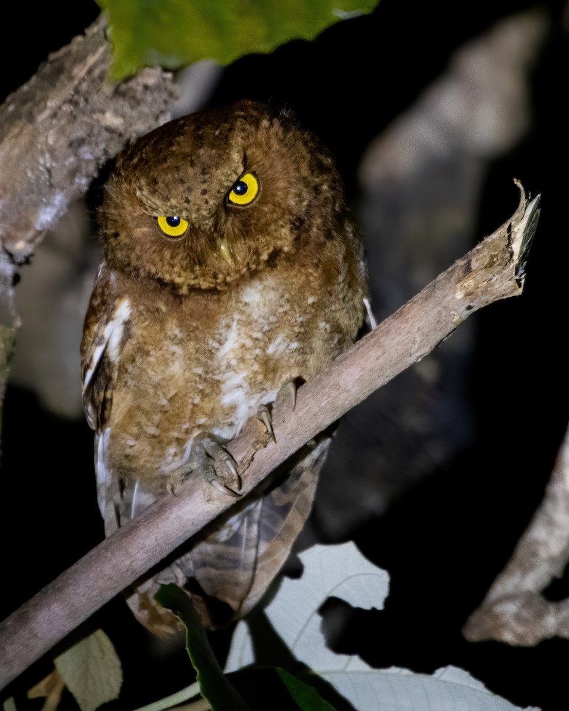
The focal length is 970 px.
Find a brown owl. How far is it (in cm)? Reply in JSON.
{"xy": [213, 331], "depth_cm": 31.4}
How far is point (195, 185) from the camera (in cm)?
27.9
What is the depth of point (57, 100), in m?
0.32
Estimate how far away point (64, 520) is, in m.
0.40
